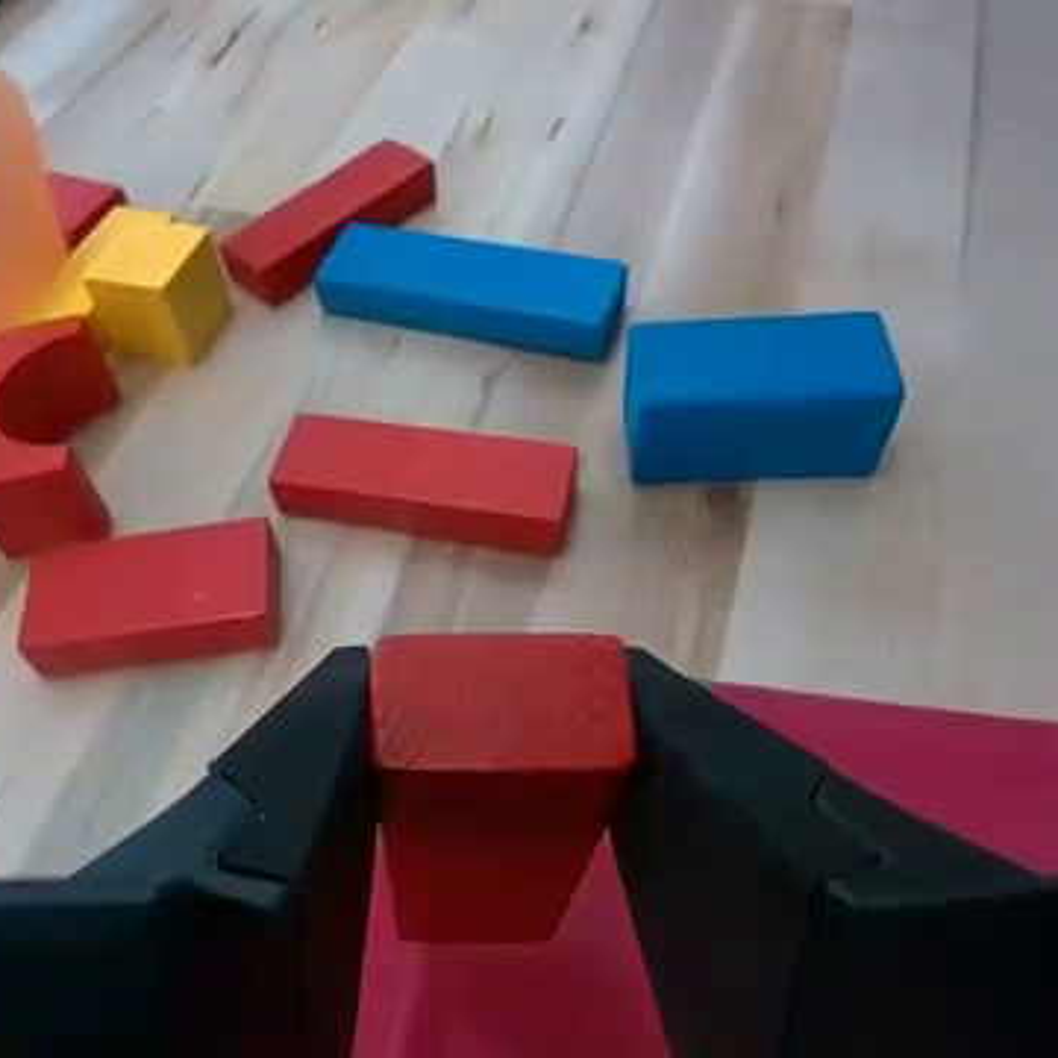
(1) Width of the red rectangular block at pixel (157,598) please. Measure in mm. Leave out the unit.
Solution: 31
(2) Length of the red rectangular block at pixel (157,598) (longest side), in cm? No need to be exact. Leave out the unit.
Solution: 6
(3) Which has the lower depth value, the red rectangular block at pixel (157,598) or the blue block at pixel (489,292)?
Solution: red rectangular block
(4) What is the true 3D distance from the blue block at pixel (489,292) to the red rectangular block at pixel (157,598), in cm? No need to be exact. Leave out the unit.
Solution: 13
